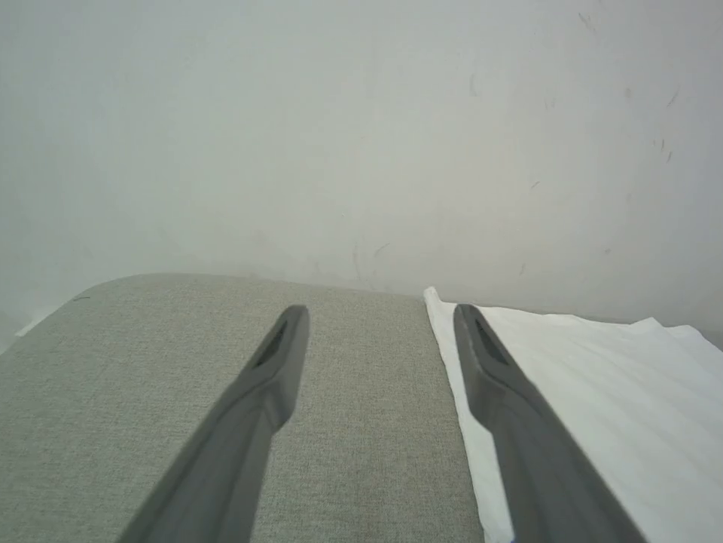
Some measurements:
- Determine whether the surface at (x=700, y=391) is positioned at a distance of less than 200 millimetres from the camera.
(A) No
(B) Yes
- (A) No
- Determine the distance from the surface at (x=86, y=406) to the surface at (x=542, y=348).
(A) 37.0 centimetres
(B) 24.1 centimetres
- (A) 37.0 centimetres
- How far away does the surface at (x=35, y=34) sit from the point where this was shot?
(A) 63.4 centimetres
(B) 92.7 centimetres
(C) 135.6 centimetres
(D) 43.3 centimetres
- (D) 43.3 centimetres
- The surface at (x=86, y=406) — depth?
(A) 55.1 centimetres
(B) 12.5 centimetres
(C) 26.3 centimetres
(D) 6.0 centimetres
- (C) 26.3 centimetres
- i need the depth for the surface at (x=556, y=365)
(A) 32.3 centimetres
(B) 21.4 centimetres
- (A) 32.3 centimetres
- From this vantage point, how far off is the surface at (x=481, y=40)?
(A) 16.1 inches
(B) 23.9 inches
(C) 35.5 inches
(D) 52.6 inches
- (A) 16.1 inches
